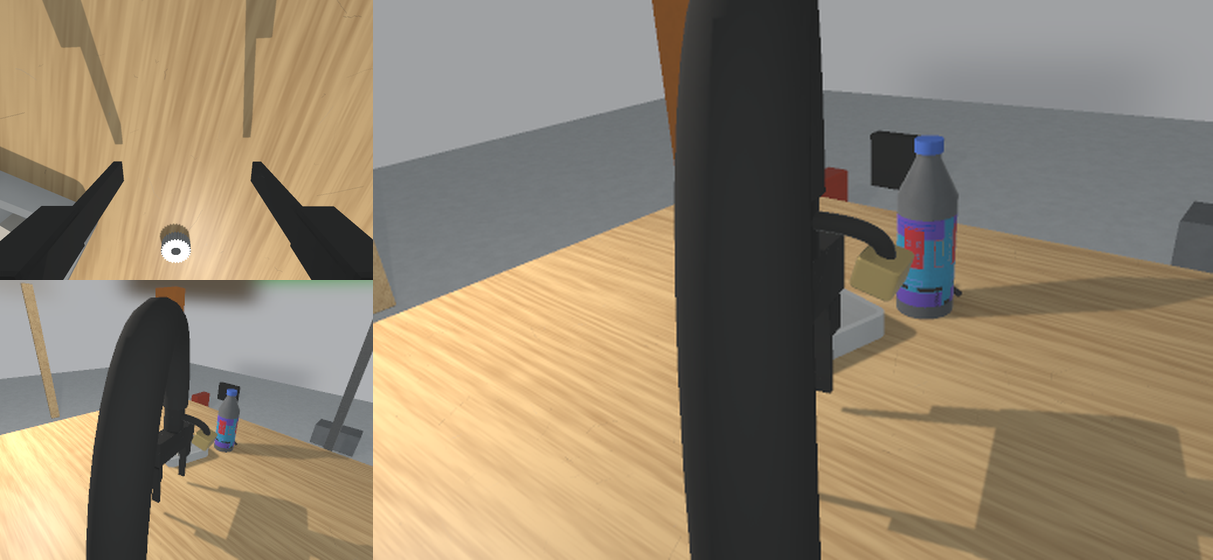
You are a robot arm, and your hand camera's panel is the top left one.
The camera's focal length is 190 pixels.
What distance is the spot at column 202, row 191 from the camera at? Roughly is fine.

7 in

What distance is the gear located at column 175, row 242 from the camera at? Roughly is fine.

7 in

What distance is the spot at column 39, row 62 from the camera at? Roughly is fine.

6 in

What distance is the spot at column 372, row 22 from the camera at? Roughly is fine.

6 in

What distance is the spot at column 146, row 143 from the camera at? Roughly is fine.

6 in

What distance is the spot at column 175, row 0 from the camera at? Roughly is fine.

5 in

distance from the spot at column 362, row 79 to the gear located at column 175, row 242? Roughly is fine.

8 in

